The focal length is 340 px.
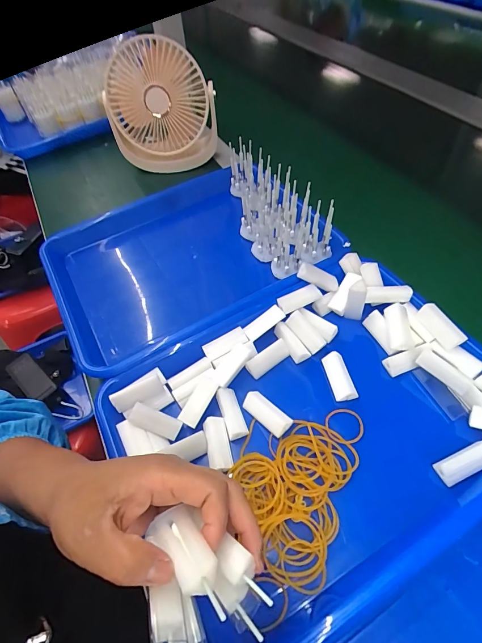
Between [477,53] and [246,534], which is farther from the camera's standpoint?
[477,53]

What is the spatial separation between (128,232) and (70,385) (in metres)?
0.428

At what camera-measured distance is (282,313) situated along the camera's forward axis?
1.172ft

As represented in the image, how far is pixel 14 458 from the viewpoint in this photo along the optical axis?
0.862 ft

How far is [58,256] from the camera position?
440 millimetres

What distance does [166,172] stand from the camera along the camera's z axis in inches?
22.47

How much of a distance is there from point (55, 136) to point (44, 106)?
52mm

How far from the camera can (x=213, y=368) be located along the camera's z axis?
33.0 centimetres

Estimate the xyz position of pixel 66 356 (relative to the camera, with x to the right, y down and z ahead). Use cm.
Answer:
(-38.4, 7.7, 75.0)

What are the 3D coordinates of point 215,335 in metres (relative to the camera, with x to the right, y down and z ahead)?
(-0.026, 0.014, 0.348)

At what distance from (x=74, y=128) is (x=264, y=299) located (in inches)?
19.98

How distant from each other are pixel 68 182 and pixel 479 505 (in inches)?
26.69

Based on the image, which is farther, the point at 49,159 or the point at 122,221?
the point at 49,159

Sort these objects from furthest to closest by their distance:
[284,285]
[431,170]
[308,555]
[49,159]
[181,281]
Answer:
[431,170] > [49,159] > [181,281] > [284,285] > [308,555]

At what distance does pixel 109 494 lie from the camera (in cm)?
19.4

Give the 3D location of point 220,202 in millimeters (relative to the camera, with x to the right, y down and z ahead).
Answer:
(-31, -180, 516)

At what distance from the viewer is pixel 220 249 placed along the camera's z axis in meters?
0.451

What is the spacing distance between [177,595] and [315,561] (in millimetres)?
117

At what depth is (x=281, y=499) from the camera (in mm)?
262

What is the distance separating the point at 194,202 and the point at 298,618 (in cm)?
47.1

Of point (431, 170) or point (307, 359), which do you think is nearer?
point (307, 359)

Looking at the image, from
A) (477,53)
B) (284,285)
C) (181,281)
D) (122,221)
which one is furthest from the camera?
(477,53)

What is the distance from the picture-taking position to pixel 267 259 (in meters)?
0.428
